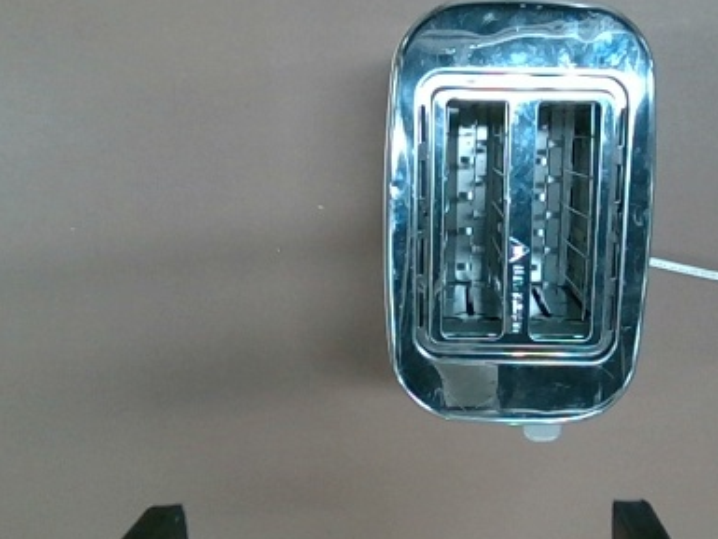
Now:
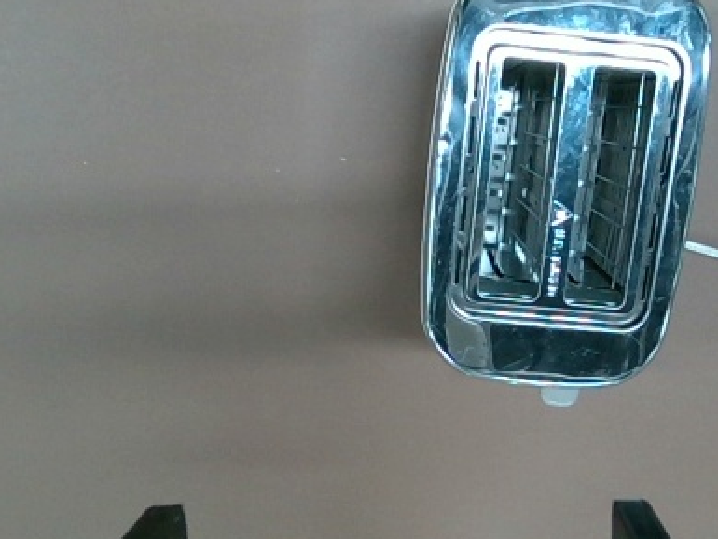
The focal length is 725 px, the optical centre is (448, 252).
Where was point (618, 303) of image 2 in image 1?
[585, 335]
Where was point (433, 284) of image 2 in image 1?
[397, 328]
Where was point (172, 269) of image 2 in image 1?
[162, 326]
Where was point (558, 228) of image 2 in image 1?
[516, 264]
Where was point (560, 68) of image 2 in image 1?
[506, 105]
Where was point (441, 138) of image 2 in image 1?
[392, 184]
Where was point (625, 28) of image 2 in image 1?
[564, 62]
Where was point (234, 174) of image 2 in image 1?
[215, 229]
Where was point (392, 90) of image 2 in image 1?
[363, 136]
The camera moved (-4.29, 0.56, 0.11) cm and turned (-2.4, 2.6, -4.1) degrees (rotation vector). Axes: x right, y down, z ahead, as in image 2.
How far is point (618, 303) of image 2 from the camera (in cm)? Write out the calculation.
In image 1: (585, 335)
Lens distortion: small
Corrected for the turn = (585, 335) rotated by (2.4, -2.6, 4.1) degrees = (546, 312)
Shift in x = 546 - 618 = -72 px
Pixels from centre = 546 - 448 = 98 px
Depth = (focal length * move right - pixels from centre * move ahead) / shift = (725 * (-4.29) - 98 * 0.11) / (-72) = (-3110.25 - 10.78) / (-72) = -3121.03 / (-72) = 43.3 cm
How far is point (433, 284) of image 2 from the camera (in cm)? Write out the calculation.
In image 1: (397, 328)
Lens distortion: small
Corrected for the turn = (397, 328) rotated by (2.4, -2.6, 4.1) degrees = (360, 293)
Shift in x = 360 - 433 = -73 px
Pixels from centre = 360 - 448 = -88 px
Depth = (focal length * move right - pixels from centre * move ahead) / shift = (725 * (-4.29) - (-88) * 0.11) / (-73) = (-3110.25 - (-9.68)) / (-73) = -3100.57 / (-73) = 42.5 cm
